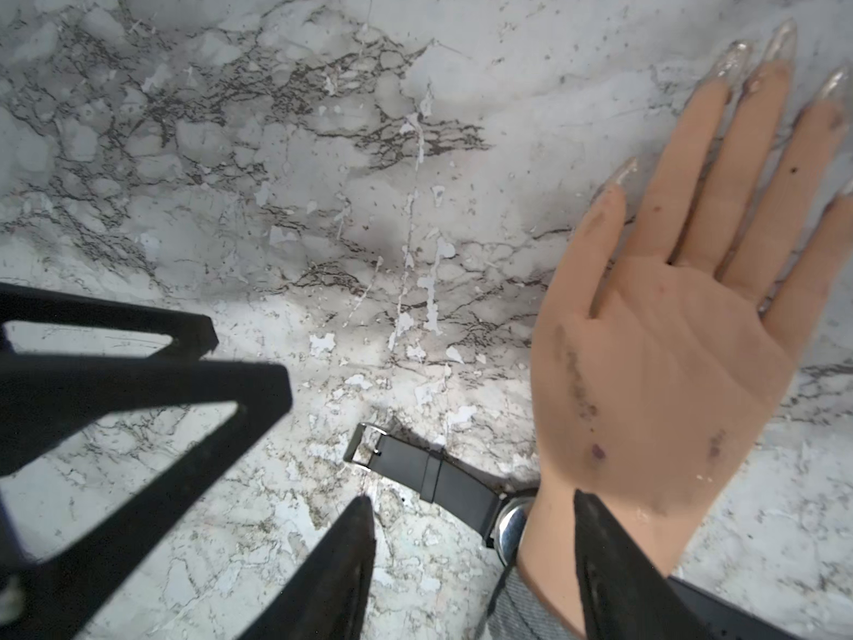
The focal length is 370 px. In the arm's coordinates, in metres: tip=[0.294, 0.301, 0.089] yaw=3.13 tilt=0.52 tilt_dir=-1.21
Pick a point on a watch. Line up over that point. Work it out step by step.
Watch: at (448, 485)
Where the gripper would land: (501, 428)
Error right in the picture ≈ -0.026 m
Error up in the picture ≈ -0.027 m
Picture right, in the arm's axes = (cos(yaw), sin(yaw)) = (cos(3.13), sin(3.13)) = (-1.000, 0.012)
Picture up, in the arm's axes = (-sin(yaw), cos(yaw)) = (-0.012, -1.000)
Move = error right × picture right + error up × picture up = -0.026 × (-1.000, 0.012) + (-0.027) × (-0.012, -1.000) = (0.026, 0.027) m
Goal = tip + move = (0.294, 0.301) + (0.026, 0.027) = (0.320, 0.328) m
Distance to move = √(0.026² + 0.027²) = 0.037 m
Lined up already (within 0.02 m)? 0.037 ≥ 0.02, so no
